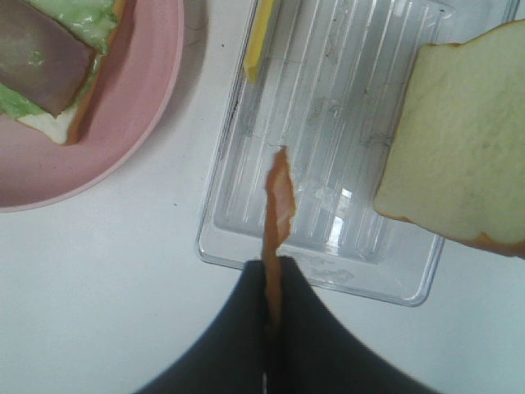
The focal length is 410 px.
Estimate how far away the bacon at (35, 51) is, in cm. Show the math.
Real size ≈ 4.2 cm
Edge pixels: (12, 89), (54, 21)
Apparent size = √((54 − 12)² + (89 − 21)²) = 80 px
Distance from the camera = focal length × real size ÷ apparent size = 410 × 4.2 ÷ 80 = 21.5 cm
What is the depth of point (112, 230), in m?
0.261
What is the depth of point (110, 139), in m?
0.244
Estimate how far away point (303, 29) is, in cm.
25.5
